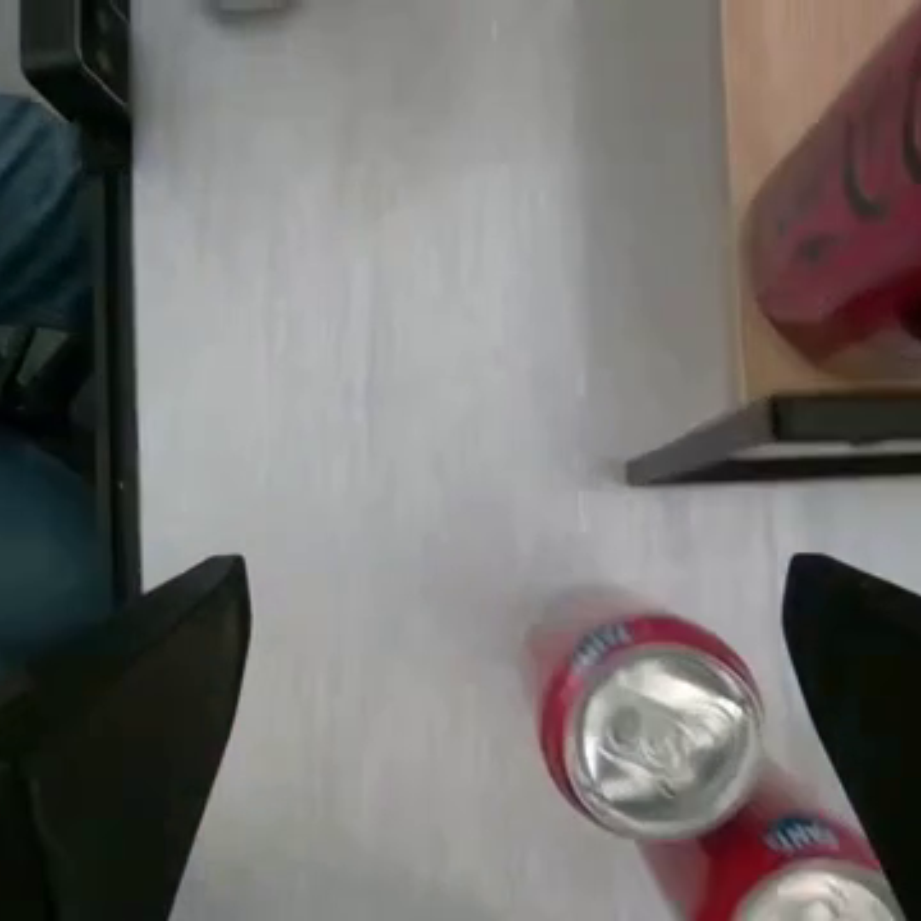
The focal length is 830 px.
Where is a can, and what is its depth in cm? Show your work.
Location: (640, 681)
Edges: (644, 605), (644, 837)
Span in pixels = 837 - 605 = 232 px
Actual span ≈ 6.5 cm
Depth = focal length * actual span / span in pixels = 830 * 6.5 / 232 = 23.3 cm
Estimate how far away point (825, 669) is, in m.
0.097
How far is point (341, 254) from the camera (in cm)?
36.6
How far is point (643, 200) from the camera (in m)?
0.363
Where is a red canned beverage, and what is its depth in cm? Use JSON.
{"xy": [784, 865], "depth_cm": 22.0}
